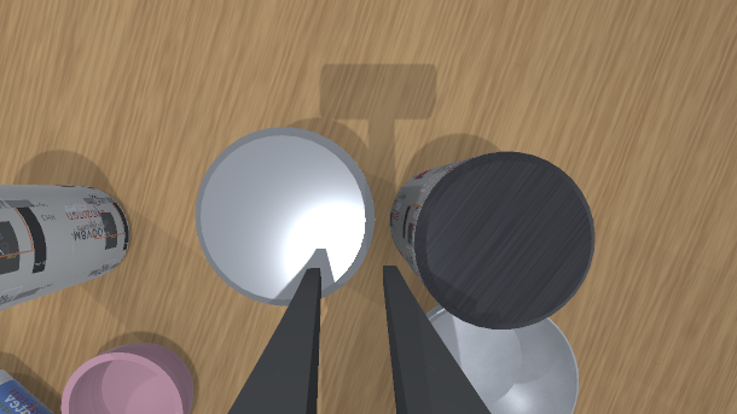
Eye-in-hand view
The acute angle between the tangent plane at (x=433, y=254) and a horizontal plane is 1°.
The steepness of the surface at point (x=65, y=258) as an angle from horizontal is 90°.
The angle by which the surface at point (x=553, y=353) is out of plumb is 24°.
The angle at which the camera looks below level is 86°.
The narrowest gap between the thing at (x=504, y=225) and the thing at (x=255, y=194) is 1.7 cm.
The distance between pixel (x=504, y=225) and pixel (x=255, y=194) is 10.0 cm.
